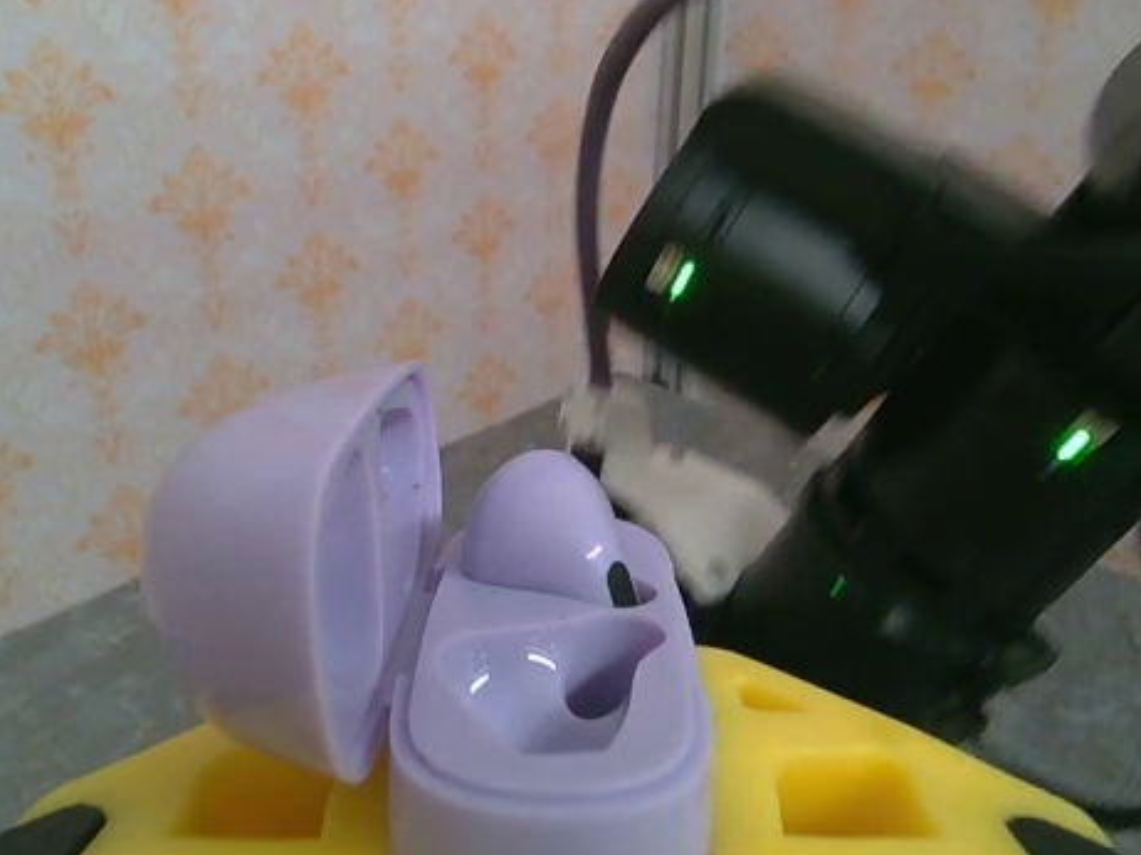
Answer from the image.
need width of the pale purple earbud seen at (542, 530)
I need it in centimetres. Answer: About 1.2 cm, judging by the image.
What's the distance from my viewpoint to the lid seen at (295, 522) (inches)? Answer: That's 2.1 in.
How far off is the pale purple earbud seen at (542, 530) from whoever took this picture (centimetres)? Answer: Looks like 7.8 cm.
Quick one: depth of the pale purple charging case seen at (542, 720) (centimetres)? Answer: It's about 6.5 cm away.
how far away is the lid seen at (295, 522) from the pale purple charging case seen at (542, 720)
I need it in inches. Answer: Roughly 0.9 in in a straight line.
